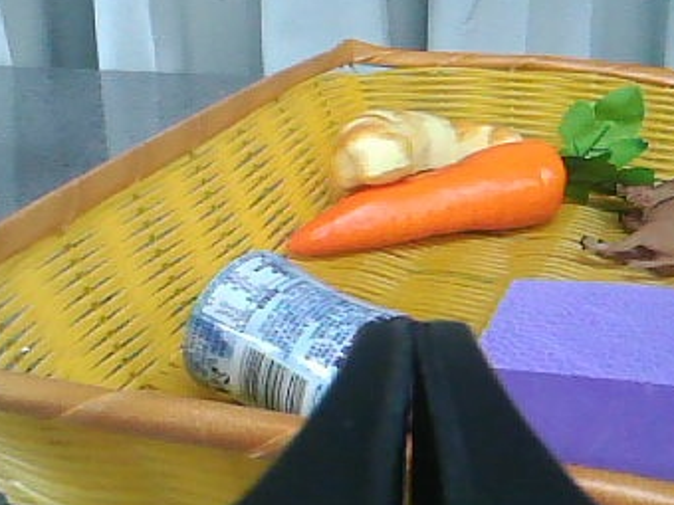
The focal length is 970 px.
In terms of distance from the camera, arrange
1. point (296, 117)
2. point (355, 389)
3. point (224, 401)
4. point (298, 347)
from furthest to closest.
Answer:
point (296, 117) > point (224, 401) > point (298, 347) > point (355, 389)

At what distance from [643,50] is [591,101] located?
0.230 meters

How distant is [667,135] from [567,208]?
0.232 feet

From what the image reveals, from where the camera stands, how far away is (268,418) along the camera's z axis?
20.7 centimetres

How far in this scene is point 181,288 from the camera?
367 millimetres

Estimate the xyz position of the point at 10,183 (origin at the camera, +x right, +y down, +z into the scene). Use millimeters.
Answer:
(-180, -40, 560)

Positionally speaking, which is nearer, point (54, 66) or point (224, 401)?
point (224, 401)

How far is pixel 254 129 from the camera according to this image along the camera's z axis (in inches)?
16.60

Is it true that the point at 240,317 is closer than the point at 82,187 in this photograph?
Yes

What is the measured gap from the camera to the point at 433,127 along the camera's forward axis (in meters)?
0.483

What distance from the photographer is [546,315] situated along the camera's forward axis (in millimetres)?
256

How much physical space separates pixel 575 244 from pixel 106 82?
1.443 feet

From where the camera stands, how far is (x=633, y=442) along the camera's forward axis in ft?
0.756

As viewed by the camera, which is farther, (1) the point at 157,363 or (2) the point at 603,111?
(2) the point at 603,111

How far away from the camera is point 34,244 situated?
31.0cm

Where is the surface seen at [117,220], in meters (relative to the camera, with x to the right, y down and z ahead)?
(-0.075, -0.011, 0.343)

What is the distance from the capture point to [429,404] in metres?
0.094

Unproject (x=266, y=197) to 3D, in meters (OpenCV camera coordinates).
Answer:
(-0.030, -0.024, 0.421)

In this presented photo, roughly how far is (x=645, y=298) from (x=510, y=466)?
19.3 centimetres

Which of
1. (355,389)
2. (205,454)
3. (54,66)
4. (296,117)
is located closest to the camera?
(355,389)

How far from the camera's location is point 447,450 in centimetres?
8.6

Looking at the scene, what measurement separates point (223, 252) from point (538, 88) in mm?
217

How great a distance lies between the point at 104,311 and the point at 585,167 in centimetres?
25.3
